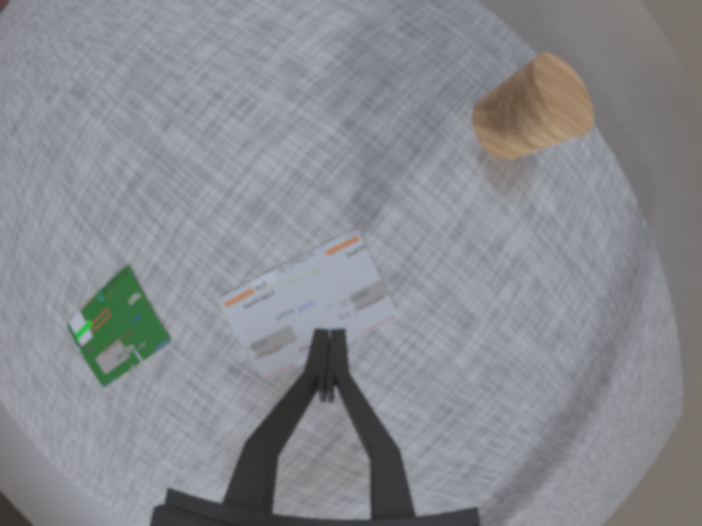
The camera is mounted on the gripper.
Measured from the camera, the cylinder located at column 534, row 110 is 10.2 centimeters away.
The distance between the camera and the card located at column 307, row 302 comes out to 14.9 centimeters.
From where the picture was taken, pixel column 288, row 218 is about 14.5 centimeters away.
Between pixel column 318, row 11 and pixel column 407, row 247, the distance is 16.5 centimeters.
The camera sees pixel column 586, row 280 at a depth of 17.6 centimeters.
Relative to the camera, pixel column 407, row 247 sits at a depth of 15.4 centimeters.
